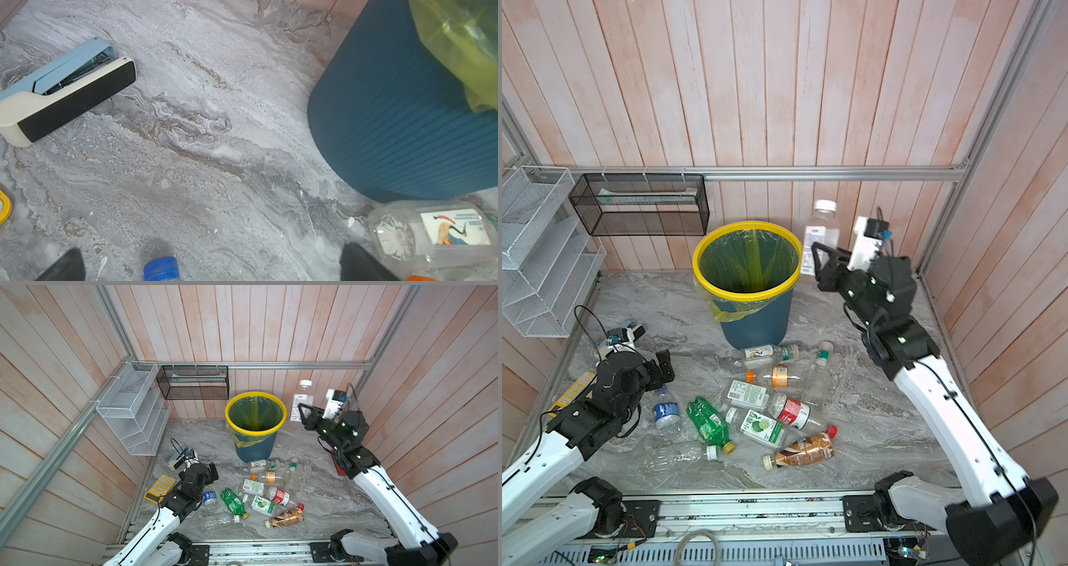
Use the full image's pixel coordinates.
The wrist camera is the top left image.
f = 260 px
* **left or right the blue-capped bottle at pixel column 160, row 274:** Left
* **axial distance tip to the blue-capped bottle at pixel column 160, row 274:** 3 inches
